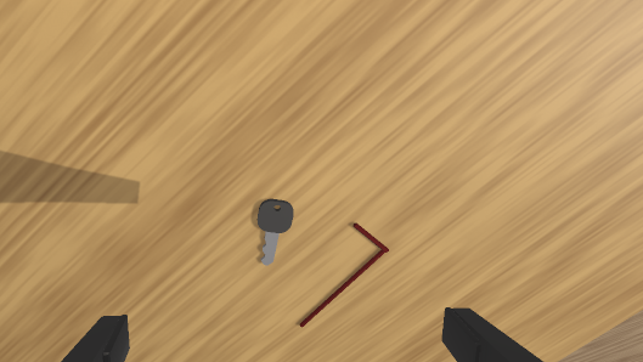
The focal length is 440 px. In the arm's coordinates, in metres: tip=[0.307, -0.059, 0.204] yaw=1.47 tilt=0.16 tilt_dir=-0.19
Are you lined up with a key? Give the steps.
Key: pixel (274, 225)
Where the gripper would land: (271, 190)
Gap right in the image: about 0.002 m
Gap up in the image: about -0.021 m
Image right, in the arm's axes = (cos(yaw), sin(yaw)) = (cos(1.47), sin(1.47)) = (0.101, 0.995)
Image up, in the arm's axes = (-sin(yaw), cos(yaw)) = (-0.995, 0.101)
Move = gap right * image right + gap up * image up = 0.002 * (0.101, 0.995) + (-0.021) * (-0.995, 0.101) = (0.021, 0.000) m
Target = tip + move = (0.307, -0.059) + (0.021, 0.000) = (0.328, -0.059) m
Length of the move = sqrt(0.021^2 + 0.000^2) = 0.021 m
Lined up (within 0.02 m)? 0.021 >= 0.02, so no
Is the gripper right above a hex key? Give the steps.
Hex key: pixel (353, 277)
Where the gripper would land: (271, 190)
Gap right in the image: about 0.052 m
Gap up in the image: about -0.058 m
Image right, in the arm's axes = (cos(yaw), sin(yaw)) = (cos(1.47), sin(1.47)) = (0.101, 0.995)
Image up, in the arm's axes = (-sin(yaw), cos(yaw)) = (-0.995, 0.101)
Move = gap right * image right + gap up * image up = 0.052 * (0.101, 0.995) + (-0.058) * (-0.995, 0.101) = (0.063, 0.046) m
Target = tip + move = (0.307, -0.059) + (0.063, 0.046) = (0.370, -0.013) m
Length of the move = sqrt(0.063^2 + 0.046^2) = 0.078 m
Lined up (within 0.02 m)? 0.078 >= 0.02, so no
